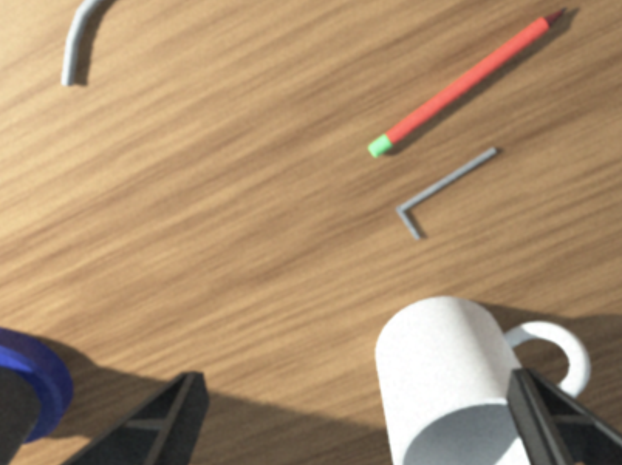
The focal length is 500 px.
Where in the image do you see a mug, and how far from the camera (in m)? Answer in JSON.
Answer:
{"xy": [451, 374], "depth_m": 0.255}

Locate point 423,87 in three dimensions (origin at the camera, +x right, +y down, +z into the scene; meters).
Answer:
(0.061, -0.077, 0.272)

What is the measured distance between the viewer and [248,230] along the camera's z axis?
0.307 m

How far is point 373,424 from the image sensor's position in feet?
1.213

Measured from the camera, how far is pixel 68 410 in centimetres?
36.4

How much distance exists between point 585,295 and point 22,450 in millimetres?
420

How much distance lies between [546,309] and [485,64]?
17.1 cm

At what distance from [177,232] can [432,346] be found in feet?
0.542

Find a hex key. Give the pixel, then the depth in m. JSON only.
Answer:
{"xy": [435, 187], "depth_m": 0.291}

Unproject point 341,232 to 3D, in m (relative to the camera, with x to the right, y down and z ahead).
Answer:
(0.019, 0.000, 0.306)

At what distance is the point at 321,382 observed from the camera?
1.159 feet

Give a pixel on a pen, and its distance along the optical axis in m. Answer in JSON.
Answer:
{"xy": [466, 82], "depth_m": 0.263}

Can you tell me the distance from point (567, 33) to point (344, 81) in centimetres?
11.9

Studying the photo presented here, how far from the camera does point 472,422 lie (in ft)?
1.063

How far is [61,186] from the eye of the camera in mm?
298

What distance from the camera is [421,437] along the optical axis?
1.034 feet

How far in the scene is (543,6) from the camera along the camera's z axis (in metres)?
0.255
